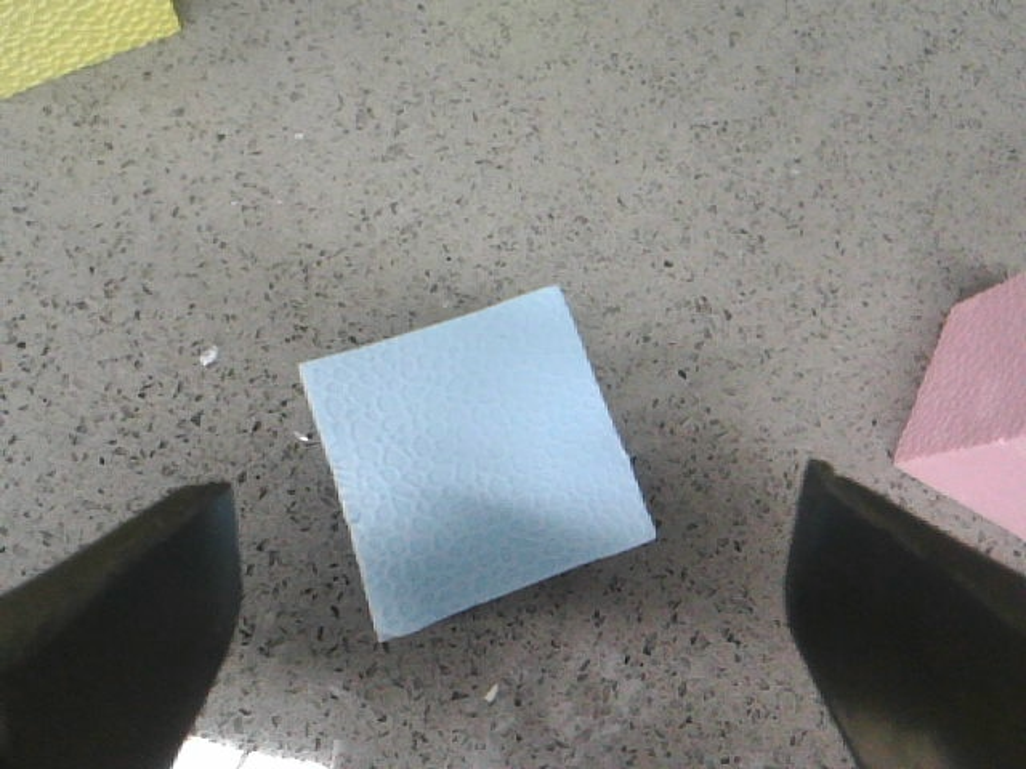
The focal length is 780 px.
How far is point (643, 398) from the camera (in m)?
0.236
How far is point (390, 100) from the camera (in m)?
0.252
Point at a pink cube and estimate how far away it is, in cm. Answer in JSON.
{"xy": [964, 441], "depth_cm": 21.2}
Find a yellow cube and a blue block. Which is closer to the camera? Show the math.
Yellow cube: at (52, 39), depth: about 22.3 cm
Blue block: at (486, 481), depth: about 16.2 cm
Depths: 16.2 < 22.3
Answer: blue block
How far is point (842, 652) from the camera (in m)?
0.088
